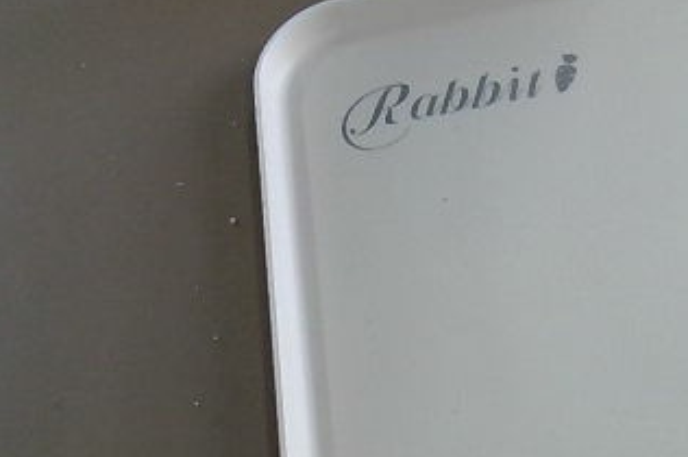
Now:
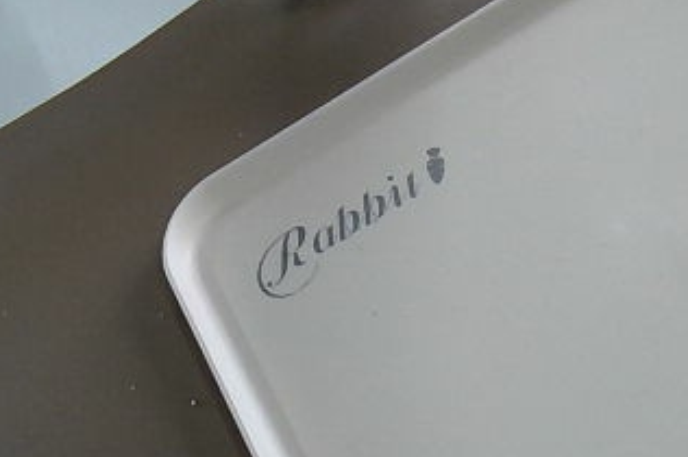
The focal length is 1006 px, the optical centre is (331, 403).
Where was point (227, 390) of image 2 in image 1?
[269, 220]
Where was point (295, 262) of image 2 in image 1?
[386, 118]
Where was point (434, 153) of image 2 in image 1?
[569, 59]
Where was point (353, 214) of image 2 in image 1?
[464, 92]
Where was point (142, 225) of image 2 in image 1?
[249, 25]
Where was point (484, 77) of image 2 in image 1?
[652, 0]
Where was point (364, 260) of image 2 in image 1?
[456, 141]
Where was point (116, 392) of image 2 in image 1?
[161, 182]
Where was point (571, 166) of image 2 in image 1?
out of view
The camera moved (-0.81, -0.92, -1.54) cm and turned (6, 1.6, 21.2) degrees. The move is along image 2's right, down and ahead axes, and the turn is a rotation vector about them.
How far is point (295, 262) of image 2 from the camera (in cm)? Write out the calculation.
In image 1: (386, 118)
Lens distortion: small
Corrected for the turn = (386, 118) rotated by (-6, -1.6, -21.2) degrees = (272, 231)
Parallax in y = 231 - 262 = -31 px
Pixels from centre = 231 - 403 = -172 px
Depth = (focal length * move down - pixels from centre * move ahead) / parallax = (1006 * (-0.92) - (-172) * (-1.54)) / (-31) = (-925.52 - 264.88) / (-31) = -1190.4 / (-31) = 38.4 cm
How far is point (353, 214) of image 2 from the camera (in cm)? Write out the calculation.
In image 1: (464, 92)
Lens distortion: small
Corrected for the turn = (464, 92) rotated by (-6, -1.6, -21.2) degrees = (334, 182)
Parallax in y = 182 - 214 = -32 px
Pixels from centre = 182 - 403 = -221 px
Depth = (focal length * move down - pixels from centre * move ahead) / parallax = (1006 * (-0.92) - (-221) * (-1.54)) / (-32) = (-925.52 - 340.34) / (-32) = -1265.86 / (-32) = 39.6 cm
